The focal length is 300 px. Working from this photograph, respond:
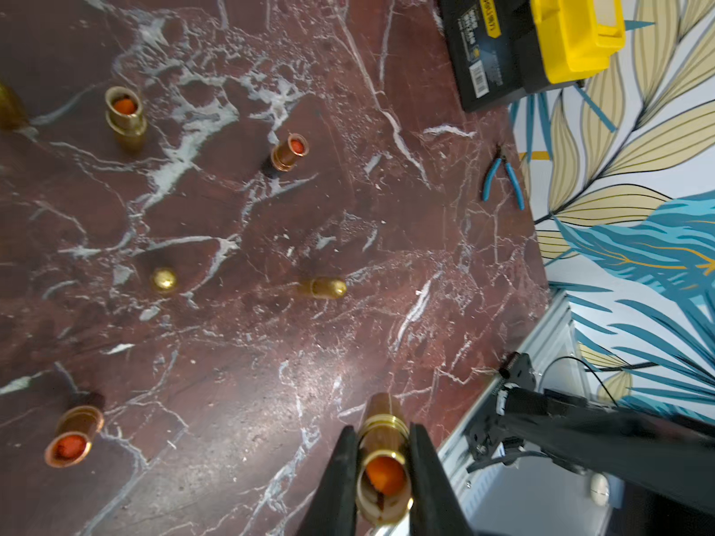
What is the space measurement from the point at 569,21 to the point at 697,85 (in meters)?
0.25

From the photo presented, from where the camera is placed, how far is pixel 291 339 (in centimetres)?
29.9

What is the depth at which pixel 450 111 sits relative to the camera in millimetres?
448

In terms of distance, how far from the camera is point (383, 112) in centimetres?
37.4

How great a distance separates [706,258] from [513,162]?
34.0cm

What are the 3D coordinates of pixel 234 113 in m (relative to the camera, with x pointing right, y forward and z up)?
(-0.109, 0.279, 0.130)

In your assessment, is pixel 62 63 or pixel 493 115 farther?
pixel 493 115

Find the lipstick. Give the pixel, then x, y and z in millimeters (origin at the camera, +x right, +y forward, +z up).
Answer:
(384,463), at (8, 85, -52)

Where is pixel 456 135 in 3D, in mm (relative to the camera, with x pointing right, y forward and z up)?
(155, 453, 192)

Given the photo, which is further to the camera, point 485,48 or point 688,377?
point 688,377

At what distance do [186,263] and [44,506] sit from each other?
164 millimetres

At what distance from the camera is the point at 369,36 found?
36.6cm

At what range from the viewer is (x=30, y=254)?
21.0 cm

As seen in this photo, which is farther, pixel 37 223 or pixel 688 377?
pixel 688 377

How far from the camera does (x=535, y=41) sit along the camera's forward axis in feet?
1.13

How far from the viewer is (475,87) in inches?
17.06

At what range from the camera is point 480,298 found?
0.47 meters

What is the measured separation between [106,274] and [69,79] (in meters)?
0.13
